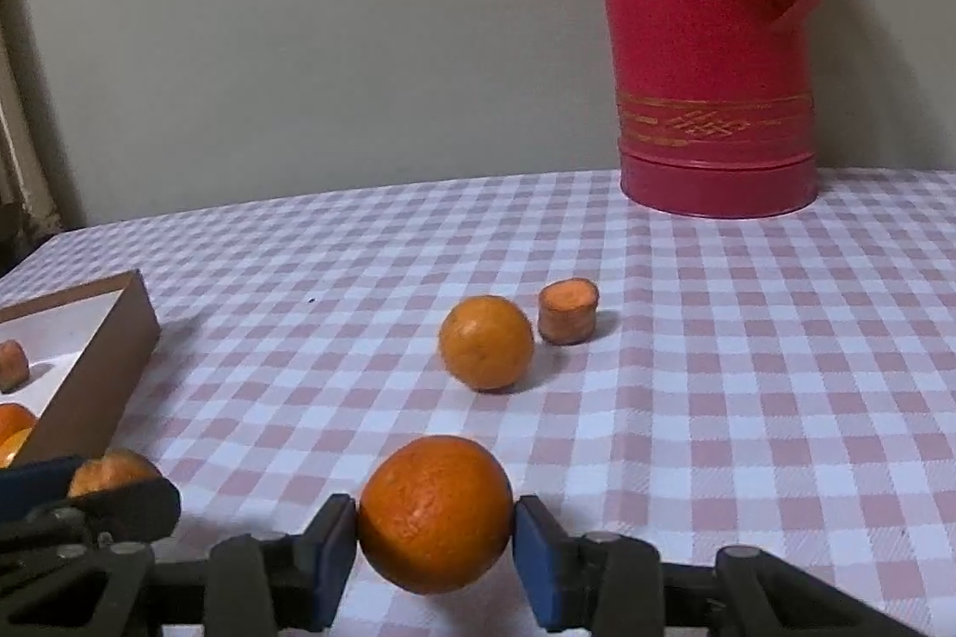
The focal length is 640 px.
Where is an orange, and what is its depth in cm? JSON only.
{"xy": [436, 516], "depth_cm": 13.0}
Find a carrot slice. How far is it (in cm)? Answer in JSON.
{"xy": [570, 312], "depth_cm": 27.6}
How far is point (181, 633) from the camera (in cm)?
17.0
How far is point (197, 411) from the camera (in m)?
0.296
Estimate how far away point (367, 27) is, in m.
0.529
